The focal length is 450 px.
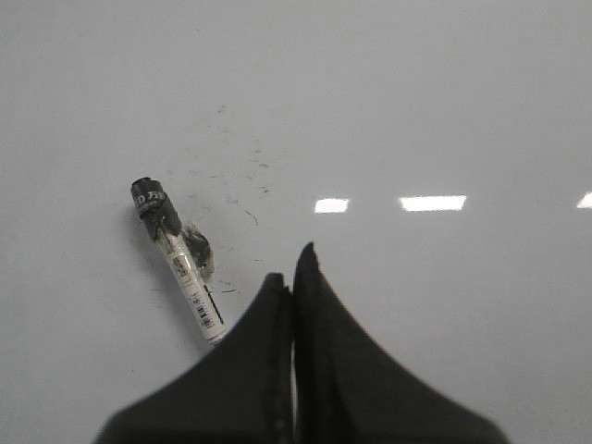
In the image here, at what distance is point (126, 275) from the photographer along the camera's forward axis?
0.32 metres

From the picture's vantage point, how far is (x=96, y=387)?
1.017 ft

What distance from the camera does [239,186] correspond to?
1.062 feet

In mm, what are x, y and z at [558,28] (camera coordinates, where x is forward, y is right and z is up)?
(338, 193, 128)

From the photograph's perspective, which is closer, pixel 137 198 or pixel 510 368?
pixel 137 198

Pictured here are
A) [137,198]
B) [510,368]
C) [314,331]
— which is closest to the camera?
[314,331]

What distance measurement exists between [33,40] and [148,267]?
7.14 inches

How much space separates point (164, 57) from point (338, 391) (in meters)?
0.31

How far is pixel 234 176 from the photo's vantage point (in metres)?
0.32

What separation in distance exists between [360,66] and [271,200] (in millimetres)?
118

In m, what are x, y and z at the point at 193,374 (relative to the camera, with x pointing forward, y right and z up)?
(0.069, -0.016, -0.026)

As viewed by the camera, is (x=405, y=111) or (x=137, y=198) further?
(x=405, y=111)

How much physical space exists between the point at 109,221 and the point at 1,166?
0.274 ft

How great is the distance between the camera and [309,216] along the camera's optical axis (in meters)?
0.32

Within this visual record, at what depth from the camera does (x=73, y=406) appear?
12.15 inches

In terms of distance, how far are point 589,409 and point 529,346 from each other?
6.0cm

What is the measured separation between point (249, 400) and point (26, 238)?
1.024ft

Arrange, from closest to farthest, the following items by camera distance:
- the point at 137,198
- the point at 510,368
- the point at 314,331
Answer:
the point at 314,331
the point at 137,198
the point at 510,368

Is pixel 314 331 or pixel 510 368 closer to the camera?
pixel 314 331

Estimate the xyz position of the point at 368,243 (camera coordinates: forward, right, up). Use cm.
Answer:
(32.4, 5.1, -3.0)

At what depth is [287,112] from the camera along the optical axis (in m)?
0.33

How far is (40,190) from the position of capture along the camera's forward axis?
1.042 ft

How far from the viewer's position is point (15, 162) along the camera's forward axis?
12.53 inches
